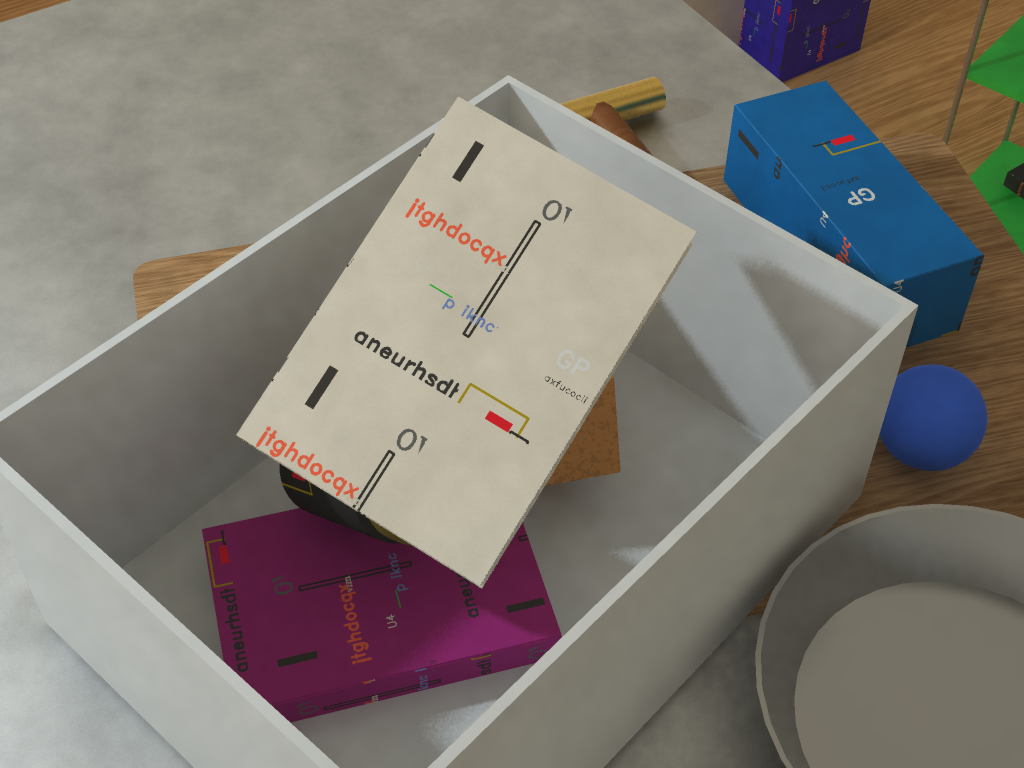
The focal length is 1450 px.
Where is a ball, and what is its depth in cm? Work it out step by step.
Position in the image: (934, 418)
Endpoints: (921, 469), (951, 368)
Size in pixels = sqrt((951 - 921)**2 + (469 - 368)**2) = 105 px
Physical size ~ 6.4 cm
Depth = focal length * physical size / size in pixels = 1450 * 6.4 / 105 = 88.4 cm
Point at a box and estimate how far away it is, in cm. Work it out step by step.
Position in the image: (851, 201)
Endpoints: (747, 101), (955, 331)
Size in pixels = sqrt((955 - 747)**2 + (331 - 101)**2) = 310 px
Physical size ~ 22.2 cm
Depth = focal length * physical size / size in pixels = 1450 * 22.2 / 310 = 103.8 cm
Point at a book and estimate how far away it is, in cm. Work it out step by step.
Position in the image: (364, 613)
Endpoints: (219, 631), (535, 561)
Size in pixels = sqrt((535 - 219)**2 + (631 - 561)**2) = 324 px
Physical size ~ 18.4 cm
Depth = focal length * physical size / size in pixels = 1450 * 18.4 / 324 = 82.3 cm
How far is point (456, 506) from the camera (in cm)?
73.0
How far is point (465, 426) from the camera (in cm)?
73.8
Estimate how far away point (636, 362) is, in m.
0.976
